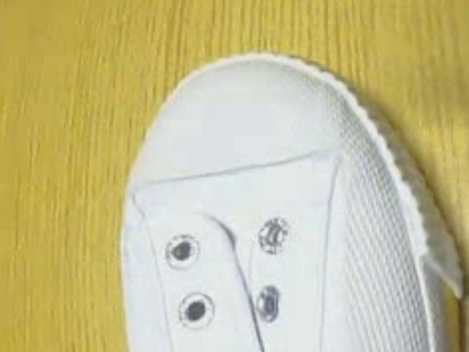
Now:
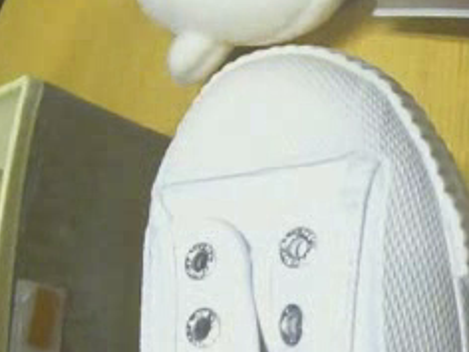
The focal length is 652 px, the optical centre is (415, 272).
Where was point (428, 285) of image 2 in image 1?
moved
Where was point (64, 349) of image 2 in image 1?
out of view
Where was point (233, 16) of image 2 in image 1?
out of view
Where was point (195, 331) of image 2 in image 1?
moved
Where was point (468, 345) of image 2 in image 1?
moved
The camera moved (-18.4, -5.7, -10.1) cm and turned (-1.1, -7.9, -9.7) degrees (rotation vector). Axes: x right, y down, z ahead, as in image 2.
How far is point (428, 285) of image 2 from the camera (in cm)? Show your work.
Same point in image 1: it moved, so can't triangulate
Depth ≈ 12.4 cm
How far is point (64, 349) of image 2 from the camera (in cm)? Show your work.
Same point in image 1: out of view, so can't triangulate
Depth ≈ 29.3 cm
